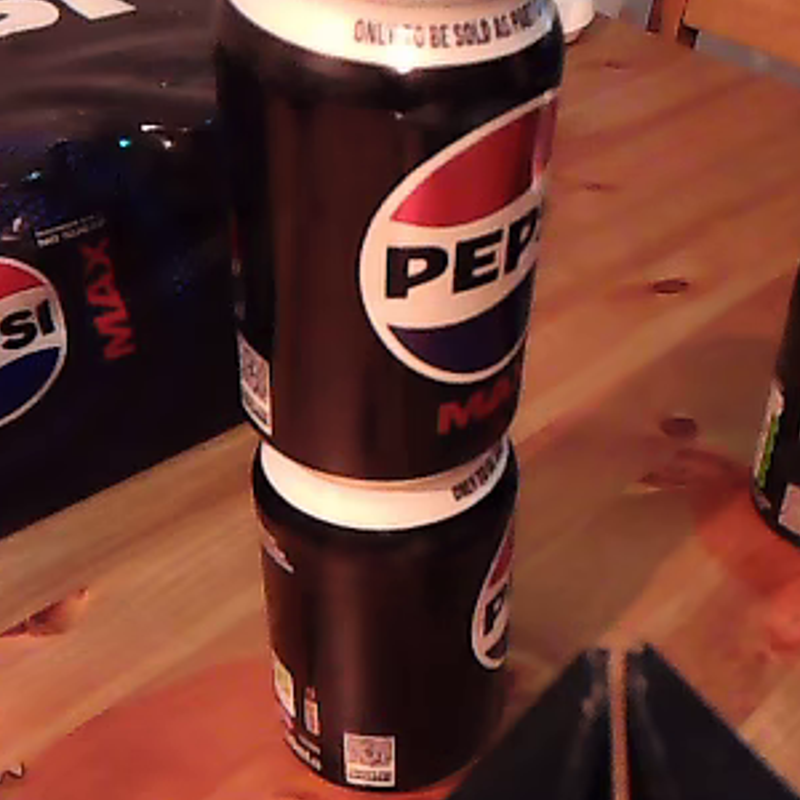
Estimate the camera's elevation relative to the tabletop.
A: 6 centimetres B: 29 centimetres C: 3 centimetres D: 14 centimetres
B
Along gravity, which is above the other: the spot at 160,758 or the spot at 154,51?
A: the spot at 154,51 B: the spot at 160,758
A
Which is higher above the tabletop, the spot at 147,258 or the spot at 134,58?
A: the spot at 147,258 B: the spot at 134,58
B
